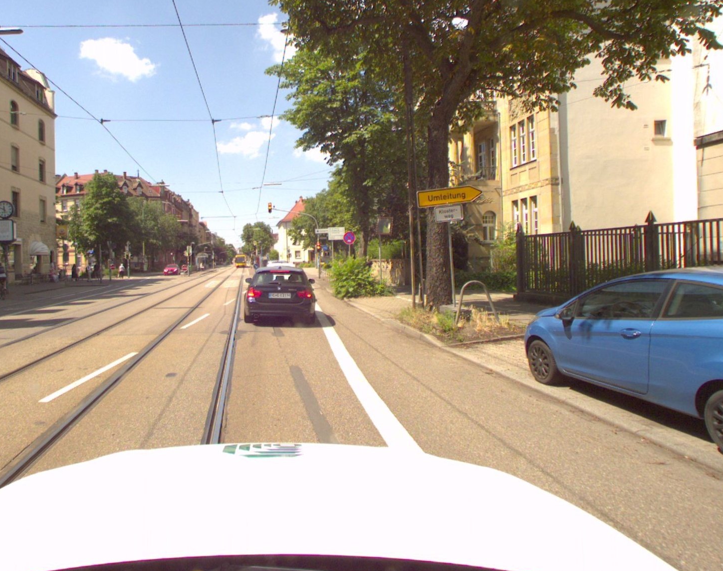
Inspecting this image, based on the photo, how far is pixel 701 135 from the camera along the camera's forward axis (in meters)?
17.8

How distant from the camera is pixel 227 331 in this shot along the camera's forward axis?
1045 cm

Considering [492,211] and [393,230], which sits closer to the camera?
[393,230]

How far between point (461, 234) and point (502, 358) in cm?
1881

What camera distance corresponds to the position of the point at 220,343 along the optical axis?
8.89 metres

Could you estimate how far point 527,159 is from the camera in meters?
27.1

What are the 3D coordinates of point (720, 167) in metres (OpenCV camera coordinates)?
(10.51, -3.62, 17.41)

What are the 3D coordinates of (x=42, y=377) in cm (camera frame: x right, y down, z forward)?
(-436, 127, 595)

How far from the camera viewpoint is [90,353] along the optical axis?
761 cm

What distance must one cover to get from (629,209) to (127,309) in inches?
916

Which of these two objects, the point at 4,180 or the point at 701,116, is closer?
the point at 701,116

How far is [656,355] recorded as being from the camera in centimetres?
519

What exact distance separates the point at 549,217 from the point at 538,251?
10449mm

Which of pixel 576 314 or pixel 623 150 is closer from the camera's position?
pixel 576 314

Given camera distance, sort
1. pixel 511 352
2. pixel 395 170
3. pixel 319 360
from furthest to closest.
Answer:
1. pixel 395 170
2. pixel 511 352
3. pixel 319 360

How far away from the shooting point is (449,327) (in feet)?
35.1

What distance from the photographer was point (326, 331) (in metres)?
10.9

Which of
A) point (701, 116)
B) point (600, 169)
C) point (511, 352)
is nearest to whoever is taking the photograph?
point (511, 352)

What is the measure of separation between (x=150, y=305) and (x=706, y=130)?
1920 cm

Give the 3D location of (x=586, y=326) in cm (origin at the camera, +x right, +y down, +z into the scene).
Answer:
(235, 42, 605)

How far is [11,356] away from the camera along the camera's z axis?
727 cm

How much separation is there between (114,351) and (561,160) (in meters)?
22.9

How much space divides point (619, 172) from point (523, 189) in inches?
158
